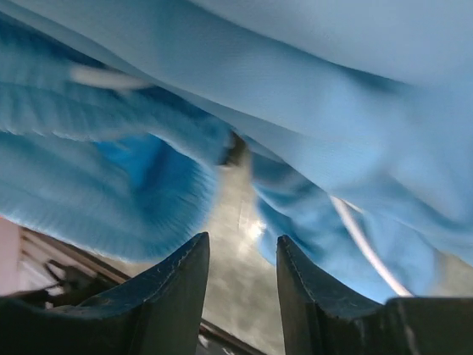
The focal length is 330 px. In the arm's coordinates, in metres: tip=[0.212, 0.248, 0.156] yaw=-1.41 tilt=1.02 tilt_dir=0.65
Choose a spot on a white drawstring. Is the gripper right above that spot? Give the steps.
White drawstring: pixel (343, 209)
Where the gripper would land: (348, 223)
Offset right in the image ≈ -0.002 m
Offset up in the image ≈ 0.011 m
Image right, in the arm's axes = (cos(yaw), sin(yaw)) = (cos(-1.41), sin(-1.41)) = (0.160, -0.987)
Image up, in the arm's axes = (-sin(yaw), cos(yaw)) = (0.987, 0.160)
Move = offset right * image right + offset up * image up = -0.002 * (0.160, -0.987) + 0.011 * (0.987, 0.160) = (0.011, 0.004) m
Target = tip + move = (0.212, 0.248) + (0.011, 0.004) = (0.223, 0.252) m
Length of the move = sqrt(0.011^2 + 0.004^2) = 0.012 m
Lined up (within 0.02 m)? 0.012 < 0.02, so yes
